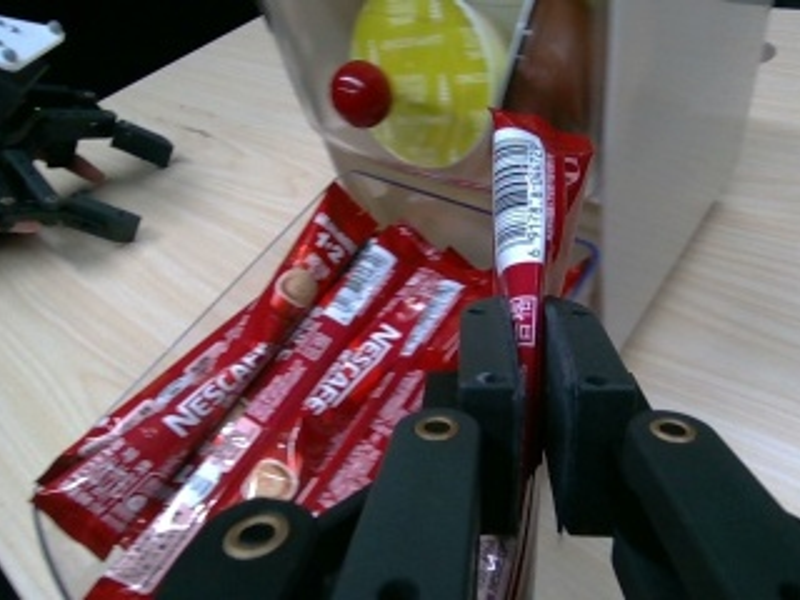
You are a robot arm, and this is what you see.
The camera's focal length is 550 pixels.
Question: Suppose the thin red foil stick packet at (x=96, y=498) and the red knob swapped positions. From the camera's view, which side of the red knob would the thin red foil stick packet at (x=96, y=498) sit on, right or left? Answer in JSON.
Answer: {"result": "right"}

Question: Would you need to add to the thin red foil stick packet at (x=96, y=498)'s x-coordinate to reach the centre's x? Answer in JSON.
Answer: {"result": "yes"}

